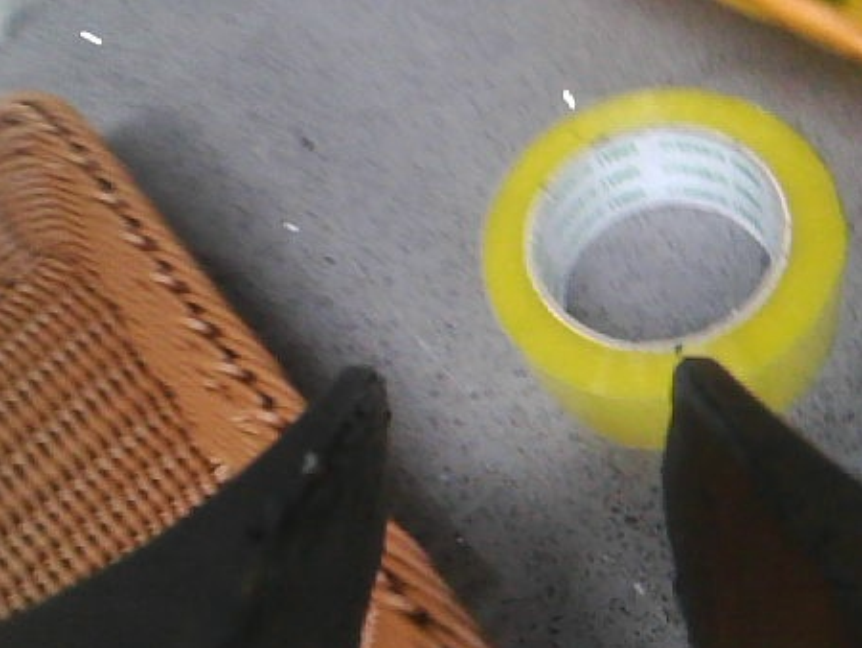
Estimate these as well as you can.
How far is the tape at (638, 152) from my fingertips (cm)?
21.2 cm.
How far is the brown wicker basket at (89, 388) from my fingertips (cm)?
27.7 cm.
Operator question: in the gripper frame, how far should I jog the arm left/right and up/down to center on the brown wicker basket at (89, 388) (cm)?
15.2 cm to the left and 11.0 cm down.
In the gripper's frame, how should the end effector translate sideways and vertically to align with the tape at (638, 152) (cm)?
4.4 cm to the right and 2.3 cm down.
